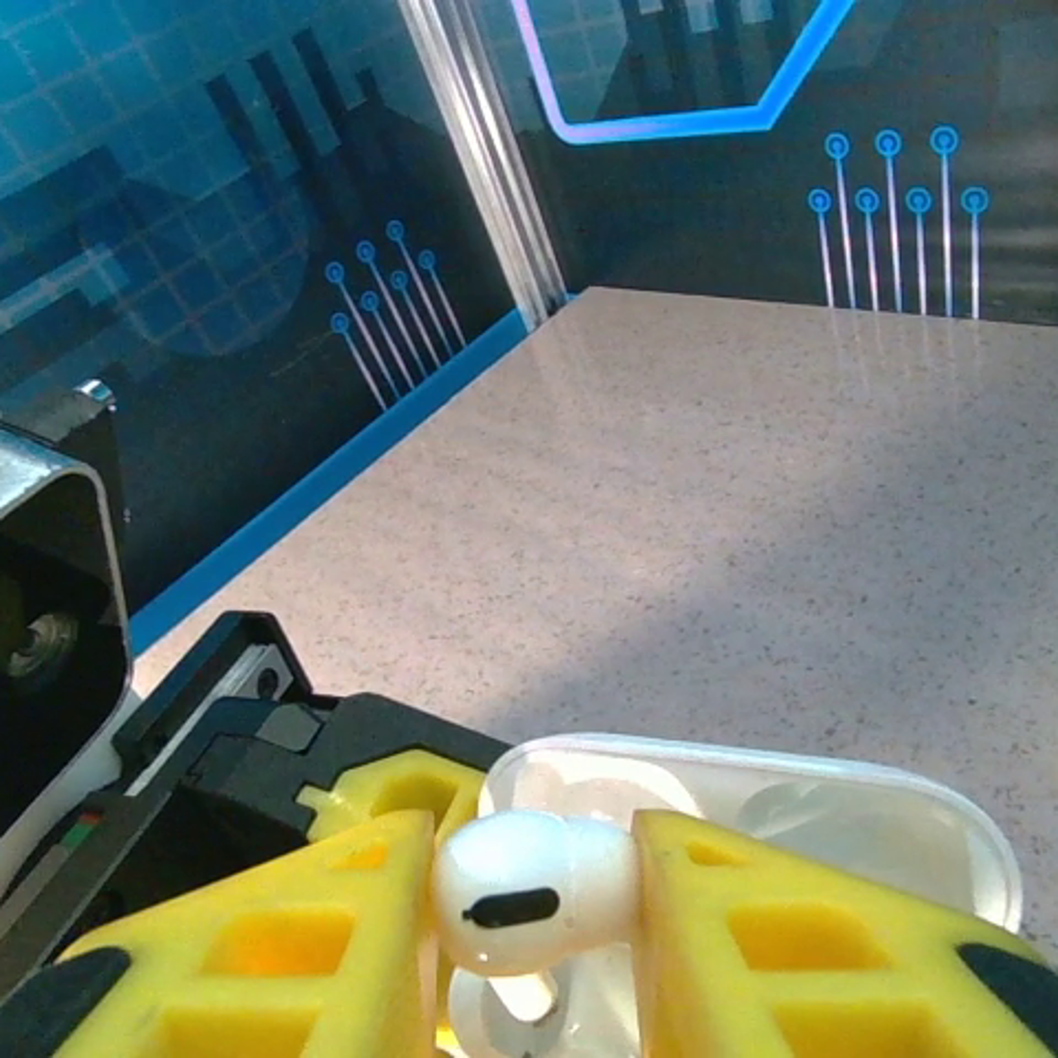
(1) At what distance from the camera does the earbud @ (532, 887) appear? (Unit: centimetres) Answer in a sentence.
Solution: The z-distance from the camera to the earbud @ (532, 887) is 7.8 centimetres.
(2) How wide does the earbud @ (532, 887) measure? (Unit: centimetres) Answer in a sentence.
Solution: Edge to edge, the earbud @ (532, 887) spans 2.0 centimetres.
